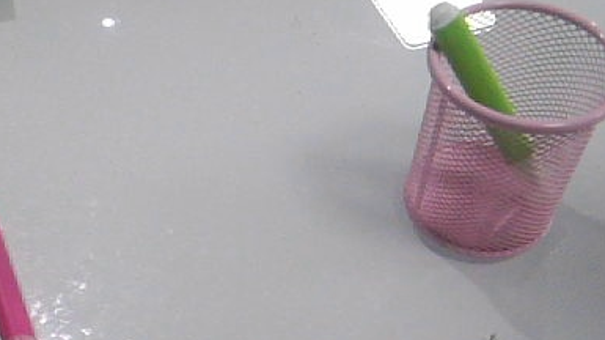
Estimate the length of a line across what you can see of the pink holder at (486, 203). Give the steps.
Physical span ≈ 12.2 cm
Edges: (435, 235), (561, 10)
Apparent span = √((561 - 435)² + (235 - 10)²) = 258 px
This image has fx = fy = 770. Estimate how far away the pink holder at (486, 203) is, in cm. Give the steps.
Depth = focal length × physical span / apparent span = 770 × 12.2 / 258 = 36.4 cm
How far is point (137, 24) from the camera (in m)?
0.518
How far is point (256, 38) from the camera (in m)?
0.510
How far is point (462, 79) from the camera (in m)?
0.363
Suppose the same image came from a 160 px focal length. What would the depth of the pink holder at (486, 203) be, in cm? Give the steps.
Depth = focal length × physical span / apparent span = 160 × 12.2 / 258 = 7.6 cm
